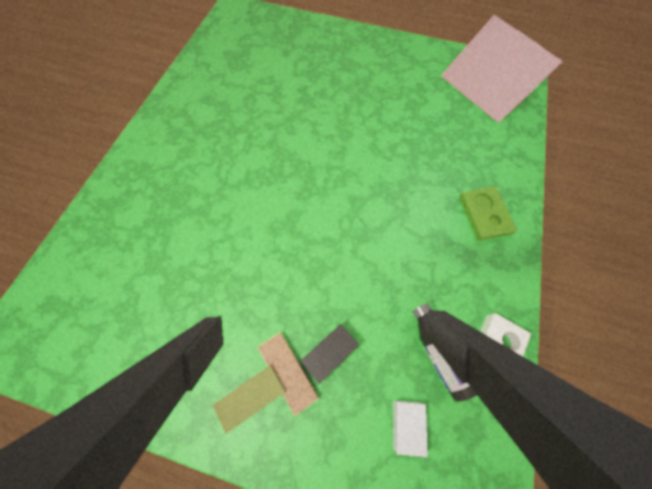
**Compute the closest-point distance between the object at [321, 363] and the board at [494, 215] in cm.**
29.7 centimetres.

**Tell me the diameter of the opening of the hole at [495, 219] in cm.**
2.3 centimetres.

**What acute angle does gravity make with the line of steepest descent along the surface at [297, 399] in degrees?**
90 deg.

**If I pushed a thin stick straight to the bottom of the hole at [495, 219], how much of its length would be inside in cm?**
1.0 centimetres.

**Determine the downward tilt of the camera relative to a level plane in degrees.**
68 deg.

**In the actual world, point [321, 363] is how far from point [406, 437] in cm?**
15.3 centimetres.

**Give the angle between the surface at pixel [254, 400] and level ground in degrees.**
10 deg.

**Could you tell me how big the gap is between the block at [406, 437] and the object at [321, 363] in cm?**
9.3 centimetres.

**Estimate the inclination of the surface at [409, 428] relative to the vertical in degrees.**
90 deg.

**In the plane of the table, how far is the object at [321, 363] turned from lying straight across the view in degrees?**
41 deg.

